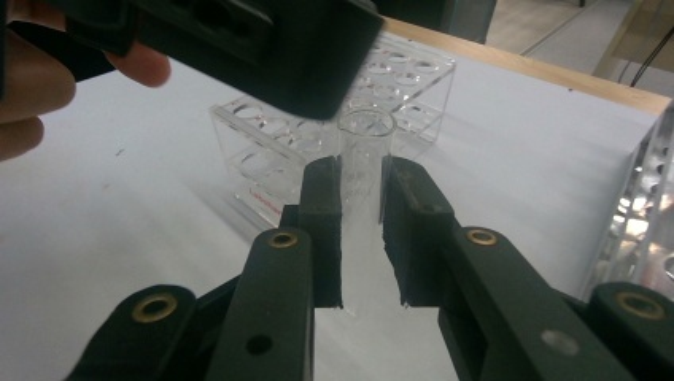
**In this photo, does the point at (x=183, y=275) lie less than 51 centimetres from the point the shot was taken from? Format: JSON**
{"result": true}

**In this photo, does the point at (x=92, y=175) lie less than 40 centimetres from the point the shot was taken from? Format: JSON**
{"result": true}

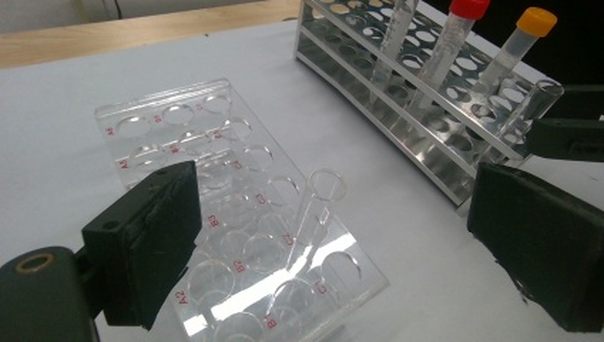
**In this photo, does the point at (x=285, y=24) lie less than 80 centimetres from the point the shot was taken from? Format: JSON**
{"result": true}

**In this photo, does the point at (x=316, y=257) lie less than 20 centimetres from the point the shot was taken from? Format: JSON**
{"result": true}

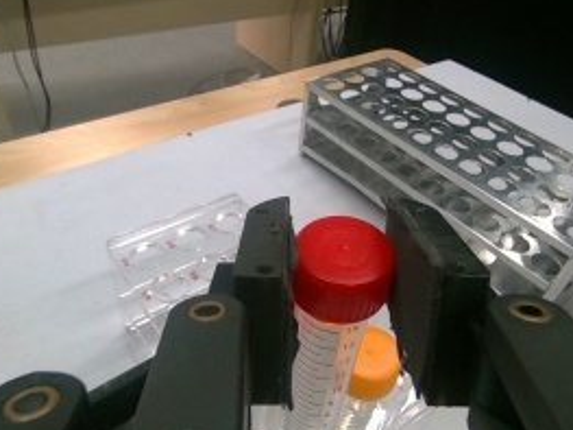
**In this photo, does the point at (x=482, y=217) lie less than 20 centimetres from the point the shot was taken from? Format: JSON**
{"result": false}

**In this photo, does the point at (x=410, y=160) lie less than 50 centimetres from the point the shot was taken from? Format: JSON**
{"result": true}

